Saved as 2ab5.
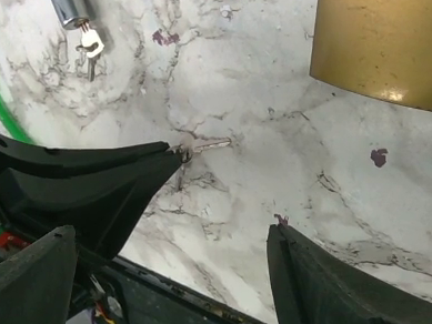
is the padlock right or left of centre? right
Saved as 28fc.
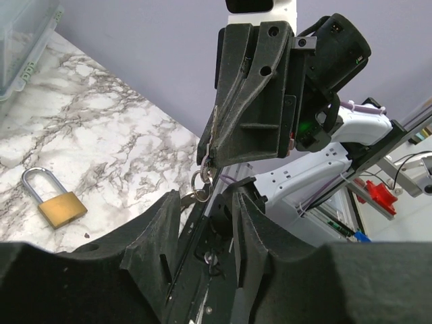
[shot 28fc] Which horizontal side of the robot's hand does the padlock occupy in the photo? left
